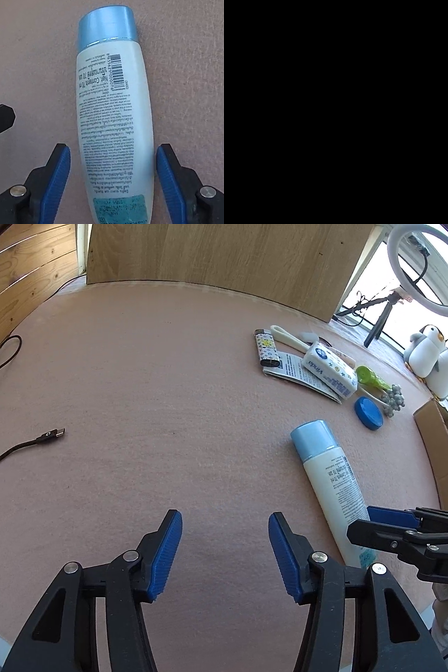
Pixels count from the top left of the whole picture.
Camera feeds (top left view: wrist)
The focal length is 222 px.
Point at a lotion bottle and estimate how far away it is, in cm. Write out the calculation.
Location: (115, 119)
Opposite edges: (76, 124), (152, 115)
Apparent size = sqrt((152 - 76)**2 + (124 - 115)**2) = 77 px
Physical size ~ 4.5 cm
Distance = focal length * physical size / apparent size = 222 * 4.5 / 77 = 13.0 cm
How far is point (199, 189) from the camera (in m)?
0.075
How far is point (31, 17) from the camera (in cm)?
22.5
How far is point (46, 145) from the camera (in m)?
0.172
